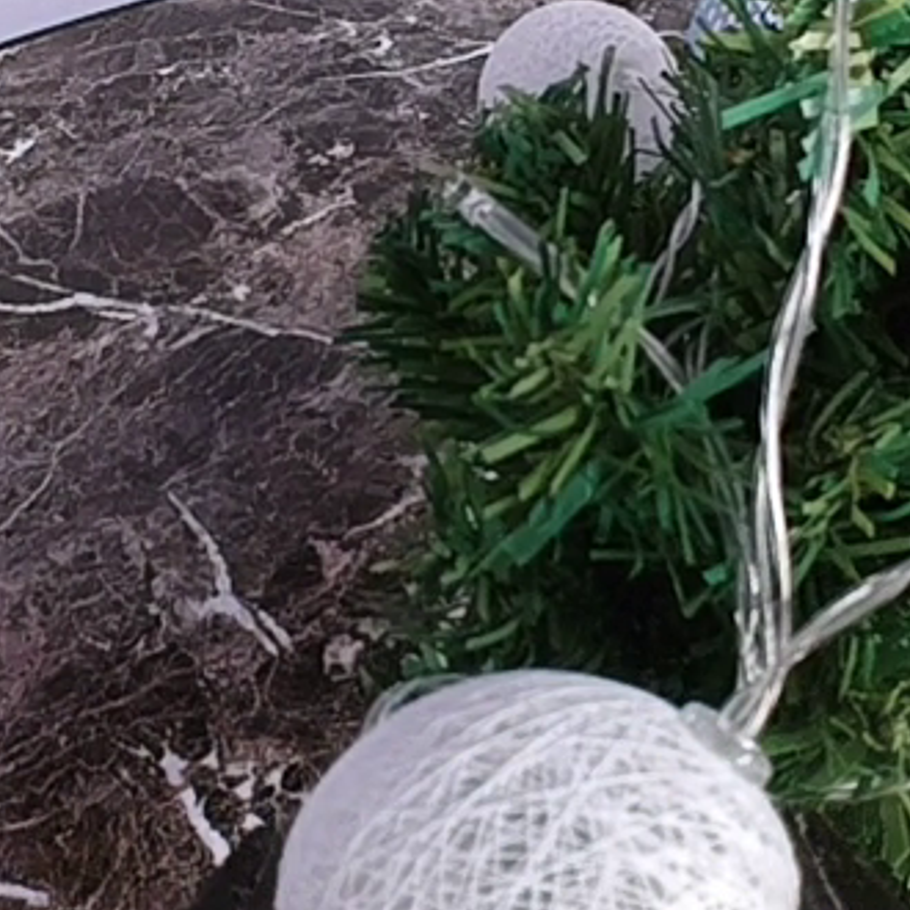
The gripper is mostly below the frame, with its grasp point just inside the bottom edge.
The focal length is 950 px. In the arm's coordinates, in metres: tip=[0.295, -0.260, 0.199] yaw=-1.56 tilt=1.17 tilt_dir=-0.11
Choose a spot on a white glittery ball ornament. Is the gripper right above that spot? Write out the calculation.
White glittery ball ornament: pixel (536, 845)
Going straight down, the gripper lands at: (540, 865)
Error right in the image ≈ -0.008 m
Error up in the image ≈ -0.005 m (measured parallel to the ground, though from here the point appears above the landing spot)
Image right, in the arm's axes = (cos(yaw), sin(yaw)) = (cos(-1.56), sin(-1.56)) = (0.011, -1.000)
Image up, in the arm's axes = (-sin(yaw), cos(yaw)) = (1.000, 0.011)
Move = error right · image right + error up · image up = -0.008 · (0.011, -1.000) + (-0.005) · (1.000, 0.011) = (-0.005, 0.008) m
Goal = tip + move = (0.295, -0.260) + (-0.005, 0.008) = (0.290, -0.252) m
Length of the move = √((-0.005)² + 0.008²) = 0.009 m
Lined up (within 0.02 m)? 0.009 < 0.02, so yes
